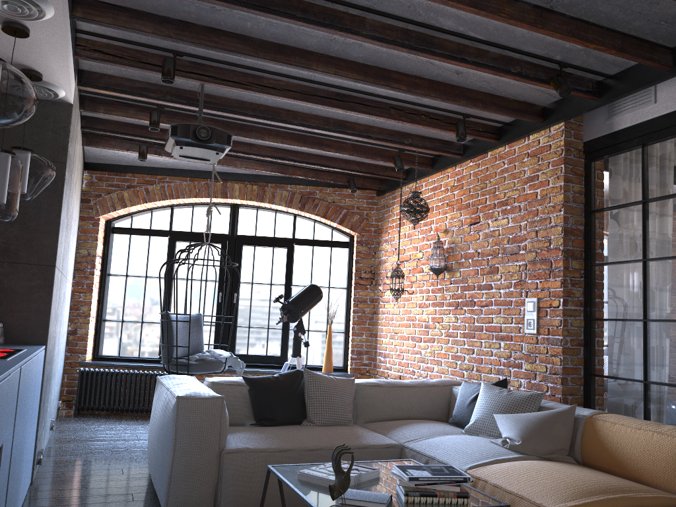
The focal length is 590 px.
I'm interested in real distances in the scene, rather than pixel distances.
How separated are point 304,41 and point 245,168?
8.79ft

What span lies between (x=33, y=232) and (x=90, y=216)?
2.99m

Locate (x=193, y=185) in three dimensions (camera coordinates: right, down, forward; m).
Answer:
(-1.64, -0.82, 6.64)

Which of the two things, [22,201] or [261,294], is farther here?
[261,294]

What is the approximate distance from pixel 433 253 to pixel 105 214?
3.69 meters

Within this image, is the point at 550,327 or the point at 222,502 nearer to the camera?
the point at 222,502

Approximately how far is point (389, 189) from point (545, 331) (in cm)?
283

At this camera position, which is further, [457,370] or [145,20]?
[457,370]

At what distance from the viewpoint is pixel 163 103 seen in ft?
14.1

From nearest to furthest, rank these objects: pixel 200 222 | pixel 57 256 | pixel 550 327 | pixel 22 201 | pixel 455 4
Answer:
1. pixel 455 4
2. pixel 22 201
3. pixel 57 256
4. pixel 550 327
5. pixel 200 222

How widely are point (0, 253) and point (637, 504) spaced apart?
3.72m

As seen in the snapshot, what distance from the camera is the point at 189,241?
6.87 metres

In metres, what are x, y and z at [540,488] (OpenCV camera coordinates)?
(0.91, 1.04, 2.62)

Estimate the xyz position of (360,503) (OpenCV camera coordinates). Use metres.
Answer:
(0.08, 0.91, 2.16)

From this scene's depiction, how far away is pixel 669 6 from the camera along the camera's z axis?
2.93 m

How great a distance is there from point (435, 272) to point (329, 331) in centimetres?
180

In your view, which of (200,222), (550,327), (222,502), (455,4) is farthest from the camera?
(200,222)

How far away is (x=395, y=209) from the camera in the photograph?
6421 millimetres

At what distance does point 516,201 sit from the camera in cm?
455

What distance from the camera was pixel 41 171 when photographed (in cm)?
324

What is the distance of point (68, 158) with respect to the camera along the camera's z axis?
394 cm

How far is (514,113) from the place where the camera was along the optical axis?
164 inches

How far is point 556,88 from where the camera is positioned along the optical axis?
353 centimetres
